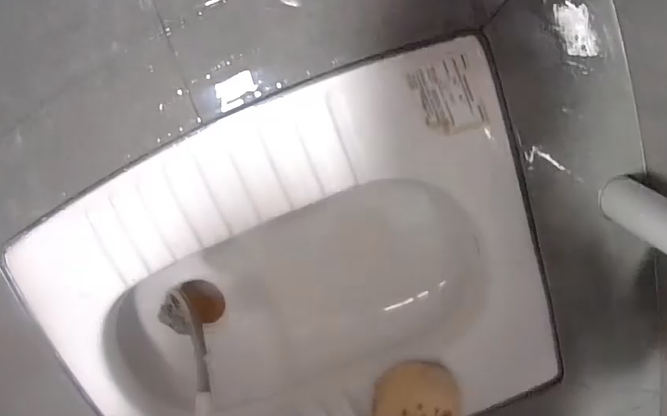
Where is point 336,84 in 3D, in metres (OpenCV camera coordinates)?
(0.000, -0.112, 0.429)

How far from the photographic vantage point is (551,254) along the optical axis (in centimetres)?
48.3

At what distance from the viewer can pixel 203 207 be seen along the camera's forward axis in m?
0.461

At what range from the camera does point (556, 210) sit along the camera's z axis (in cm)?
47.1

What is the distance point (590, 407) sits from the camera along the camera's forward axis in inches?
21.27

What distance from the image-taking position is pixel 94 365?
0.497 m

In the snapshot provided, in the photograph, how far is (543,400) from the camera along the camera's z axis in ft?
1.780

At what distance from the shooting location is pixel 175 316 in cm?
44.9

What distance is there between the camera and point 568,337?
20.14 inches

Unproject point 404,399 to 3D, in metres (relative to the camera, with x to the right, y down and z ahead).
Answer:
(0.073, 0.207, 0.488)

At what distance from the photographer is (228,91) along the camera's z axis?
0.424 meters

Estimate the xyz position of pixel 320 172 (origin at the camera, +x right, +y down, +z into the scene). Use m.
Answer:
(-0.013, -0.034, 0.456)
